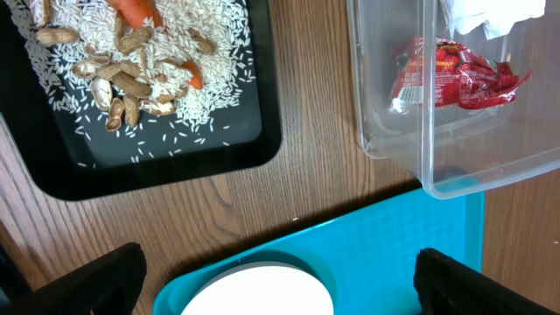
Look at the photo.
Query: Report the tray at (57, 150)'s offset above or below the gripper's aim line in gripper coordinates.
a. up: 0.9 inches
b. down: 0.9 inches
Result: b
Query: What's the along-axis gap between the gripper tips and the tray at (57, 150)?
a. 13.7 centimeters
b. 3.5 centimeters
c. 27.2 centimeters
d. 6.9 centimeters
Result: a
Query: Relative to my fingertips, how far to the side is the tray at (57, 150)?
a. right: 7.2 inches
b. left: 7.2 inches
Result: b
